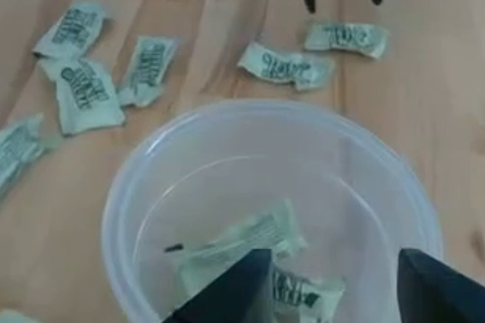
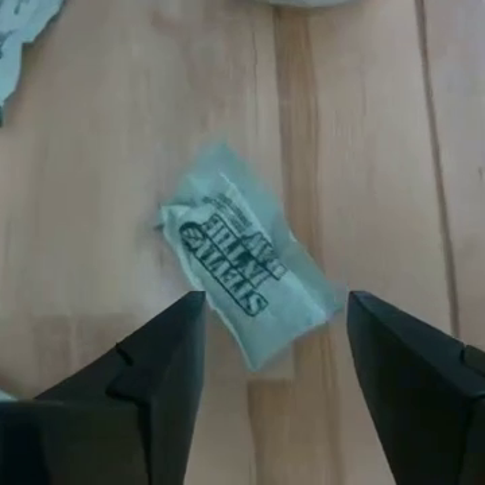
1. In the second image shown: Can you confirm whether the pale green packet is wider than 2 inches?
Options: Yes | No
No
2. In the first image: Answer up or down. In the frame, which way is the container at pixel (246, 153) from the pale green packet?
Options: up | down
down
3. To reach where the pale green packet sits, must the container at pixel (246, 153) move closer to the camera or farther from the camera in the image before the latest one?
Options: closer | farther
farther
